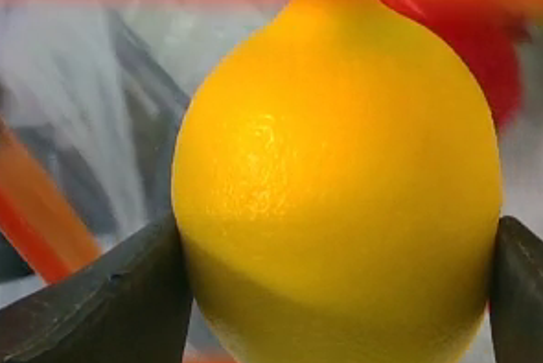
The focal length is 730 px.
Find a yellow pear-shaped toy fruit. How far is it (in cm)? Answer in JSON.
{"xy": [337, 179], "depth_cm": 11.2}
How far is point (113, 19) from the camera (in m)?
0.53
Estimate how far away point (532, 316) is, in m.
0.11
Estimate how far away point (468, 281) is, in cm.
12.6
